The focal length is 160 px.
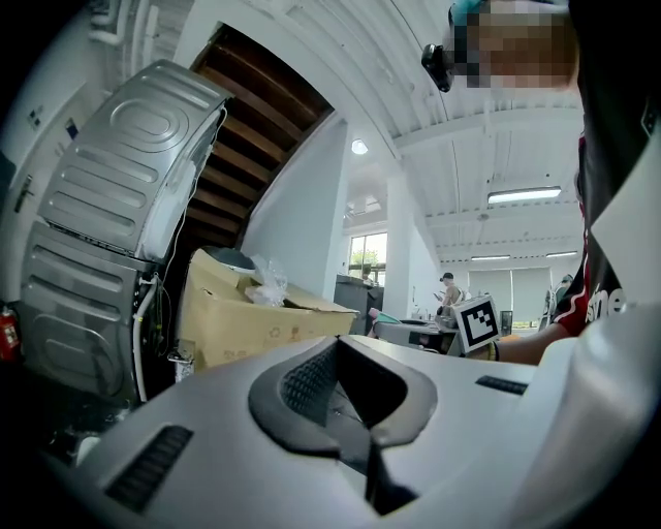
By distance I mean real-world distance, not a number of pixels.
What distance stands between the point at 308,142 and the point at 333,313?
1933 mm

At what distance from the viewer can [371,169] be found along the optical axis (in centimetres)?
216.5

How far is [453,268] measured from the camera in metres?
4.778

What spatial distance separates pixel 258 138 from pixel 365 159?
146.0 centimetres

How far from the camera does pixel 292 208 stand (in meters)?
1.348

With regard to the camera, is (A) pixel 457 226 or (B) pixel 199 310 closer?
(B) pixel 199 310

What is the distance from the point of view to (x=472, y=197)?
2.061m

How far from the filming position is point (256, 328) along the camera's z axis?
34.6 centimetres

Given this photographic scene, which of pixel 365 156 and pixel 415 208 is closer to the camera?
pixel 365 156

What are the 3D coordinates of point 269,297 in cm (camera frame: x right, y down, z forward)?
(-20.2, 11.2, 47.6)

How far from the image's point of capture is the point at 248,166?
1.365 m

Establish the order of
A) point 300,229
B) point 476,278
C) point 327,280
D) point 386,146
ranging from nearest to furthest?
point 327,280, point 300,229, point 386,146, point 476,278

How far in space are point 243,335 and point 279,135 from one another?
1.725 meters

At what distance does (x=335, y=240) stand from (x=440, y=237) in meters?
4.154

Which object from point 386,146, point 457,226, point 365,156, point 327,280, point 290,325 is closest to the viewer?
point 290,325

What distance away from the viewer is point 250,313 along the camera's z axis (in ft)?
1.107

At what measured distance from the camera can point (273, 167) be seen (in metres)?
1.525

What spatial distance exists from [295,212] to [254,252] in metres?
0.771

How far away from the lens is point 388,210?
171.5 cm

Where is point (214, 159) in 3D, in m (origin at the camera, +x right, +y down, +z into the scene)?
(-1.174, -1.029, 1.172)

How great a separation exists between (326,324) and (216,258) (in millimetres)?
1004

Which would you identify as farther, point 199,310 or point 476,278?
point 476,278

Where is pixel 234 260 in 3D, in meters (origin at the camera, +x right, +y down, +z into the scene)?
(-0.762, -0.011, 1.113)
